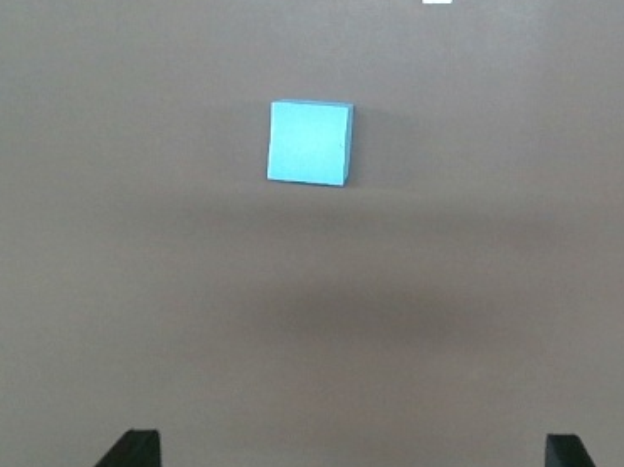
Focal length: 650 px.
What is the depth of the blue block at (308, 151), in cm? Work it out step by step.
Physical size ≈ 6.3 cm
Opposite edges: (307, 182), (312, 101)
Size in the image = √((312 − 307)² + (182 − 101)²) = 81 px
Depth = focal length × physical size ÷ size in the image = 650 × 6.3 ÷ 81 = 50.6 cm
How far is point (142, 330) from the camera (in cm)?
60.1
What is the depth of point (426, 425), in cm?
61.4
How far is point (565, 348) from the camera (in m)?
0.602
